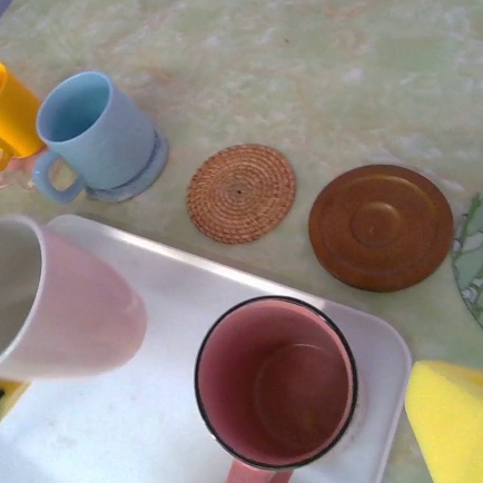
To reach the pale pink cup, which way would the woven coaster near (242,194) need to slide across the image, right or left?
a. left
b. right
a. left
In the photo, does the brown coaster near (381,227) sit to the right or to the left of the fingertips?
a. right
b. left
a. right
Is the hand placed to the right of the dark pink mug?
a. No
b. Yes
a. No
Which lateral direction increases the gripper's distance from the white tray near (141,422)?
a. right
b. left
a. right
Thinking about the pale pink cup, would the white tray near (141,422) need to go farther away from the camera or closer to the camera to end up in the same spot?
a. farther
b. closer
b. closer
If a person carried the pale pink cup to the woven coaster near (242,194), would they be moving it farther from the camera or closer to the camera?
a. closer
b. farther
b. farther
On screen, relative to the pale pink cup, is the dark pink mug up or down?
a. up
b. down
b. down
To reach the pale pink cup, which vertical direction in the picture must the brown coaster near (381,227) travel?
a. up
b. down
b. down
